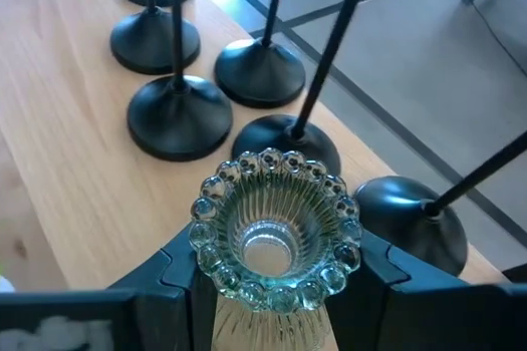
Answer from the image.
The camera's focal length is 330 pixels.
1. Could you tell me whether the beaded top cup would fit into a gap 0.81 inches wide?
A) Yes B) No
B) No
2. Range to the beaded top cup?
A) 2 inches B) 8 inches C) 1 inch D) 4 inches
D) 4 inches
